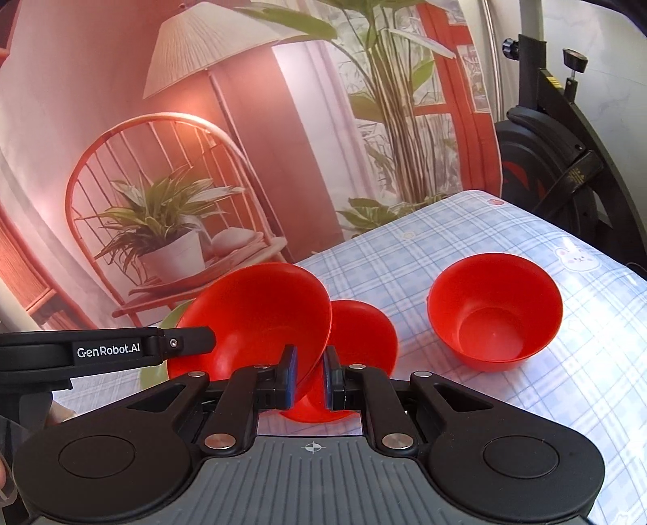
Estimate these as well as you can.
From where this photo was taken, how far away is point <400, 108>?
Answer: 47.0 centimeters.
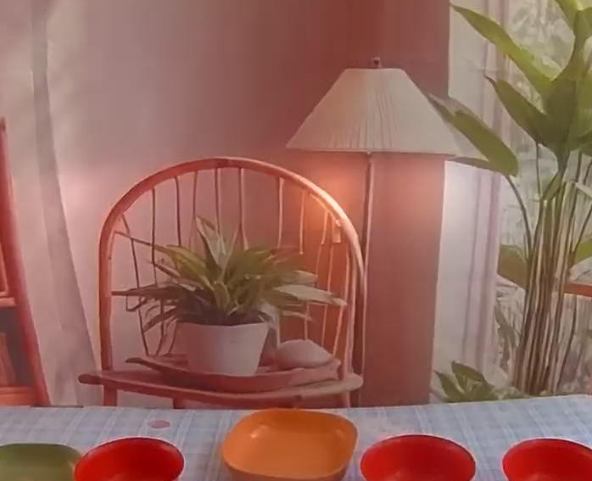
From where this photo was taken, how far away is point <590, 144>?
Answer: 88.5 centimeters.
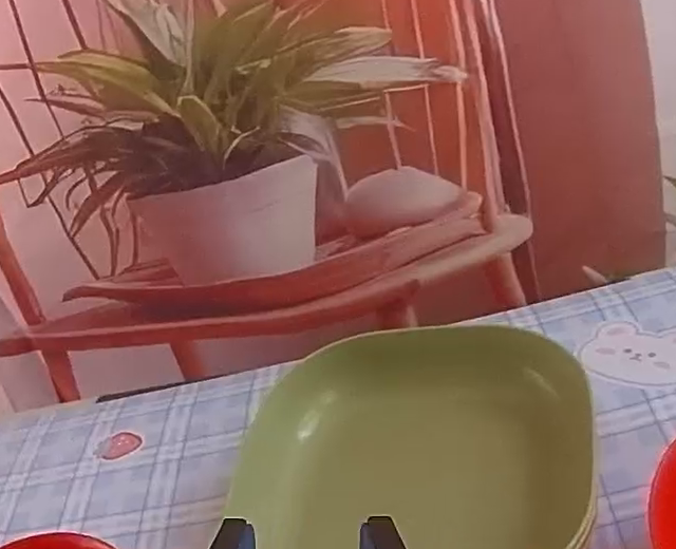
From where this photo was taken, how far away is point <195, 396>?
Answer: 46.6 centimeters.
